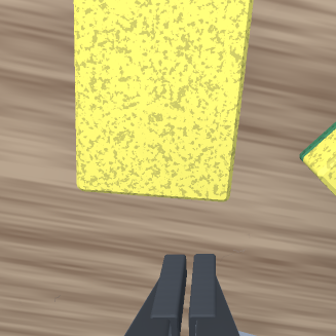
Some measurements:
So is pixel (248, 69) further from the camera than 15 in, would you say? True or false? False
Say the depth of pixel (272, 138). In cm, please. Around 16.9 cm.
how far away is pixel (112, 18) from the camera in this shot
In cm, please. 12.7 cm or so.
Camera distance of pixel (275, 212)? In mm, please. 184 mm or so.
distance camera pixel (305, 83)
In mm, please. 157 mm.
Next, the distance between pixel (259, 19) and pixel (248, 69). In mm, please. About 25 mm apart.
